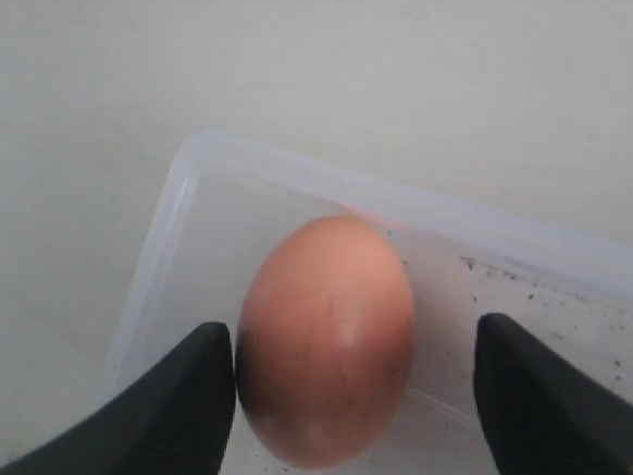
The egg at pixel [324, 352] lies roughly 0.017 m from the fingertips.
